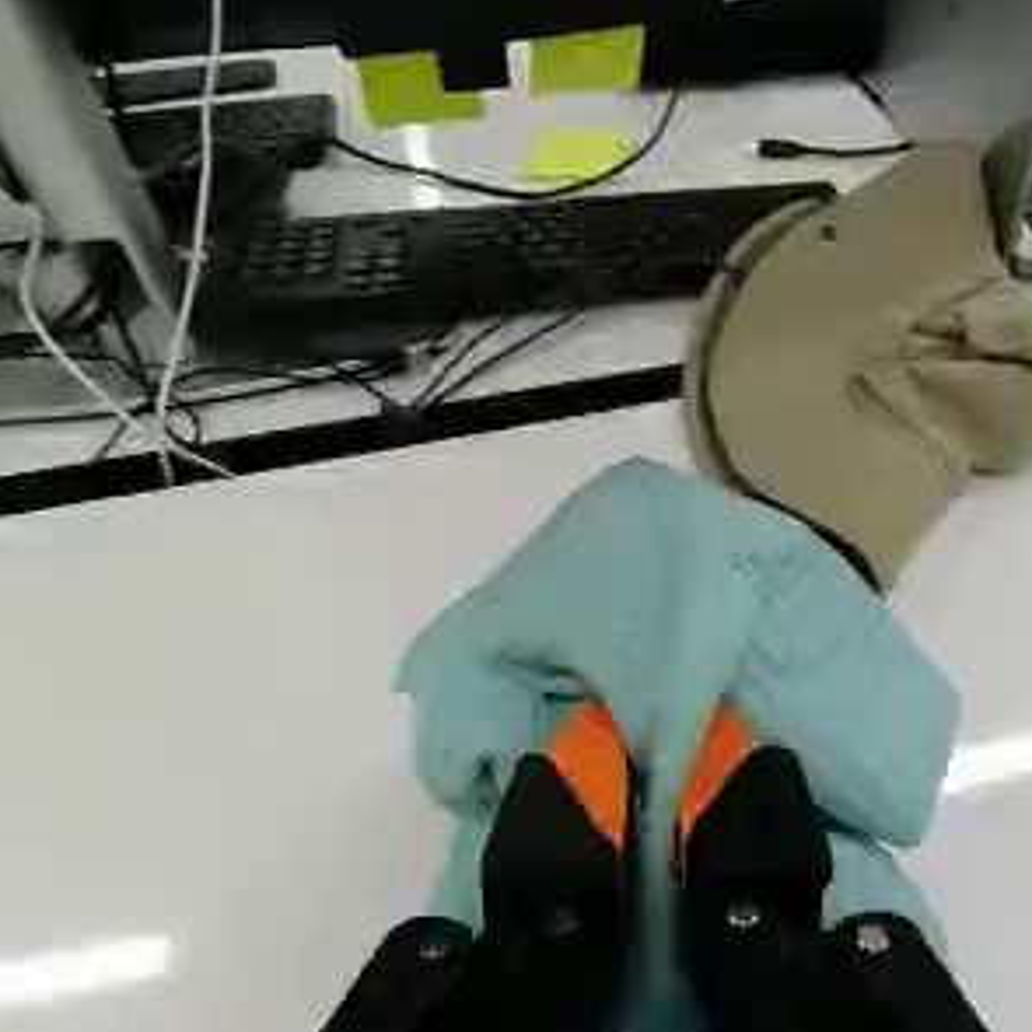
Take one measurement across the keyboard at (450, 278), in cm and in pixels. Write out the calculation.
Real size: about 31.6 cm
Edges: (198, 299), (721, 257)
Size in pixels = sqrt((721 - 198)^2 + (299 - 257)^2) = 525 px
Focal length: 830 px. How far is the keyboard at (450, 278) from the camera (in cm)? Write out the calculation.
Distance from the camera = focal length * real size / size in pixels = 830 * 31.6 / 525 = 50.0 cm
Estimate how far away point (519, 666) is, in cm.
17.1
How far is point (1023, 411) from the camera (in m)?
0.434
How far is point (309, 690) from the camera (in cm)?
36.6
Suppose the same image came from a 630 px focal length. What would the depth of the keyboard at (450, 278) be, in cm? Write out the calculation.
Distance from the camera = focal length * real size / size in pixels = 630 * 31.6 / 525 = 37.9 cm
